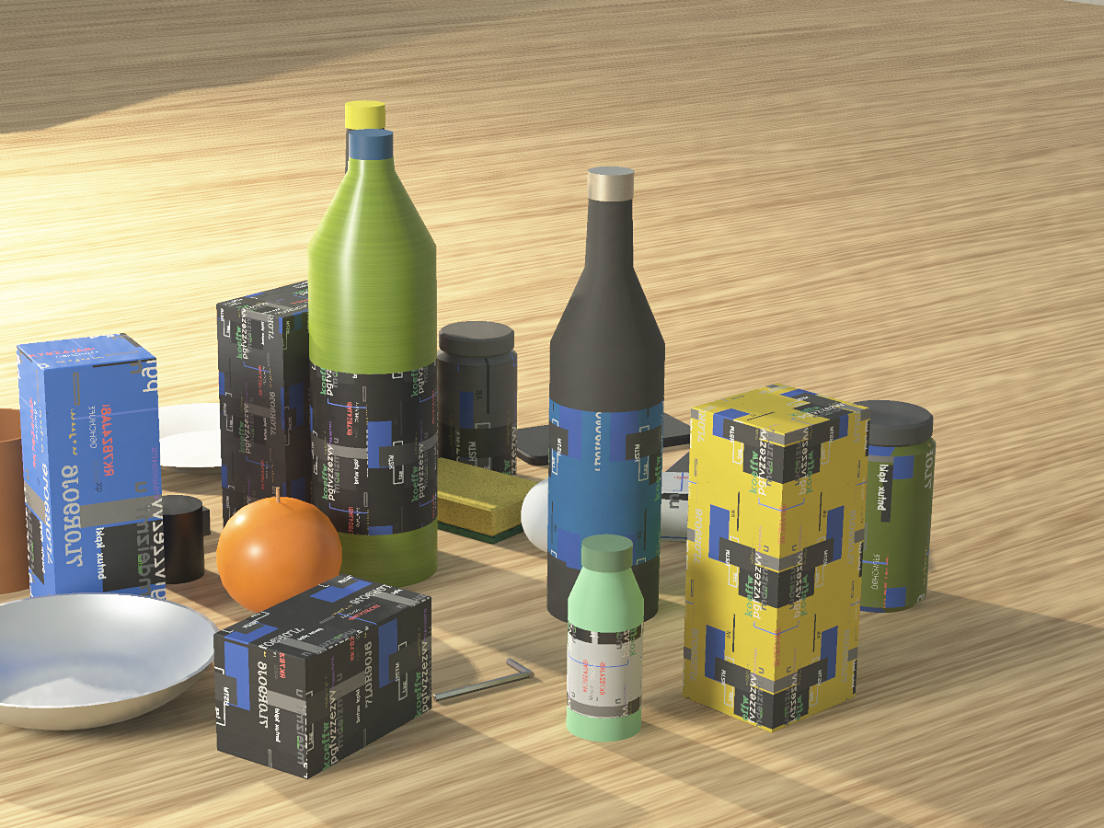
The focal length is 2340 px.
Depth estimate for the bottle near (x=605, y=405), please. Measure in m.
~1.5 m

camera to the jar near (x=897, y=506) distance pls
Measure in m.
~1.6 m

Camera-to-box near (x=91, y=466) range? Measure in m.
~1.5 m

